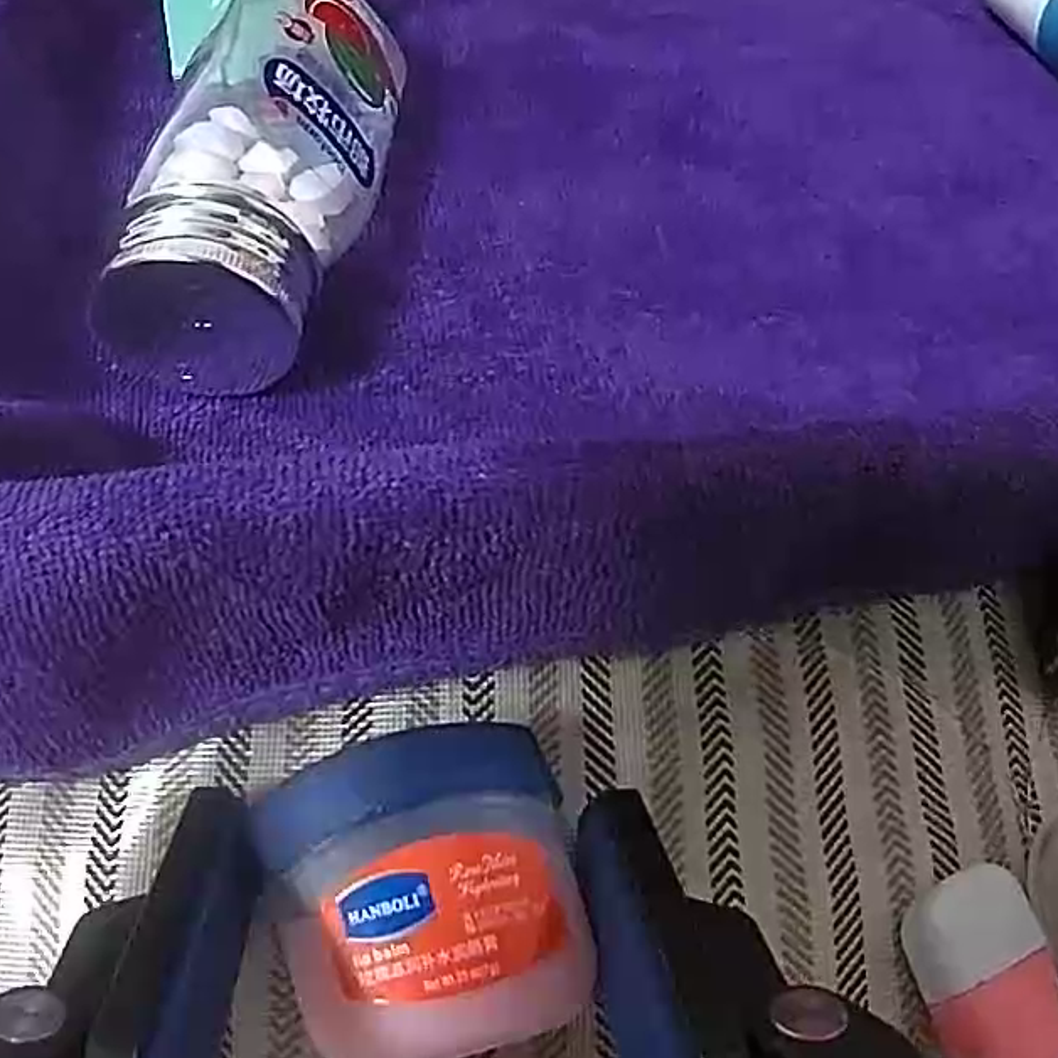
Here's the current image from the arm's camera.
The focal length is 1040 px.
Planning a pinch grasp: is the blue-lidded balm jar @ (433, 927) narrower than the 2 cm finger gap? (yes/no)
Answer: No
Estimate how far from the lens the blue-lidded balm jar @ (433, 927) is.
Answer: 10.2 cm
